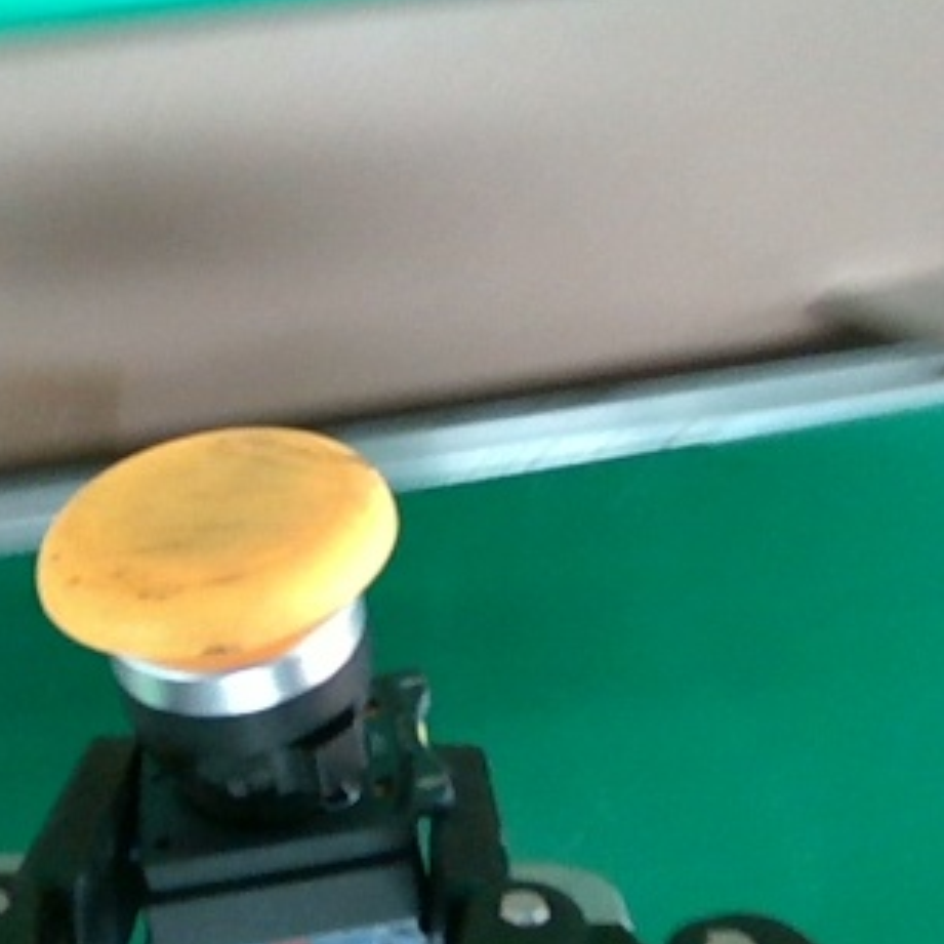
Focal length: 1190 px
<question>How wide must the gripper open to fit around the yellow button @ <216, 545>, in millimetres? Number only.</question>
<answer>39</answer>
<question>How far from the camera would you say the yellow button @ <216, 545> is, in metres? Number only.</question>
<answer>0.130</answer>
